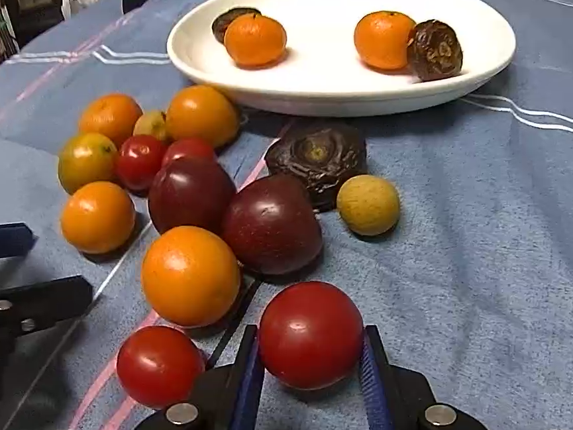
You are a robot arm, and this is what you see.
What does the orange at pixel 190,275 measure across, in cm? ~3.6 cm
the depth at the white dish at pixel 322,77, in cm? ~25.7 cm
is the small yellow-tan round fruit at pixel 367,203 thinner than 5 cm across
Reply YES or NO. YES
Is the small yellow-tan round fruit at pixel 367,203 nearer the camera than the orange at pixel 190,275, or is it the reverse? The orange
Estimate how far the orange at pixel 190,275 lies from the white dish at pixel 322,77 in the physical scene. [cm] ~17.7 cm
